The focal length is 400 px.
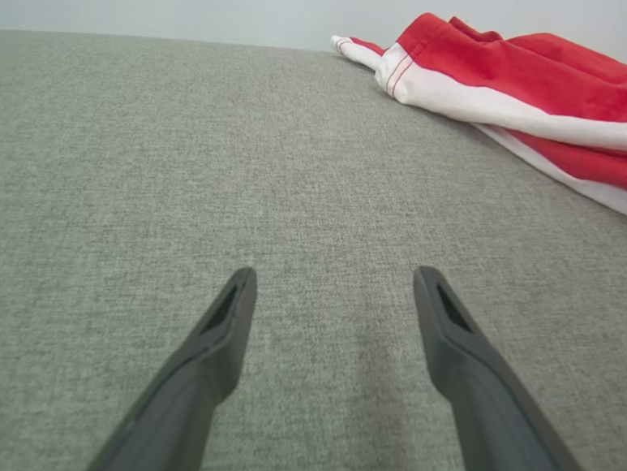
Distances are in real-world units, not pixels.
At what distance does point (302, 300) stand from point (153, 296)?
0.157ft

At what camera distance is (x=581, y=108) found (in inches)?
8.82

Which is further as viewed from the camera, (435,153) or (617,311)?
(435,153)

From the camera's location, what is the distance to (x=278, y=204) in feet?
0.534

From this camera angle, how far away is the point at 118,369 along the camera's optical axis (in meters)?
0.109

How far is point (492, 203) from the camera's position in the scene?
181 millimetres

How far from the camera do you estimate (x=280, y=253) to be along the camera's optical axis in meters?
0.145

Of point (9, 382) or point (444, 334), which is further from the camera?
point (9, 382)

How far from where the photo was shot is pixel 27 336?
0.113 meters

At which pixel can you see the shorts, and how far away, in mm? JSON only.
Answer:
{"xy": [590, 123], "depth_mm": 185}

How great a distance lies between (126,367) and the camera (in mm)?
110

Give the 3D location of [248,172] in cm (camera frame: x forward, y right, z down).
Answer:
(17.6, -2.8, -2.7)

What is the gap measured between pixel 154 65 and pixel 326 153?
13.7cm

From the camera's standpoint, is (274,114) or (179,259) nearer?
(179,259)

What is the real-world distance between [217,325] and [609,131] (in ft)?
0.643

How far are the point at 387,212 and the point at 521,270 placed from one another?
0.193 feet

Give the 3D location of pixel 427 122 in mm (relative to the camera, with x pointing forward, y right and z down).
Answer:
(231, 66, -65)

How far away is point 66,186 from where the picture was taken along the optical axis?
0.518 ft
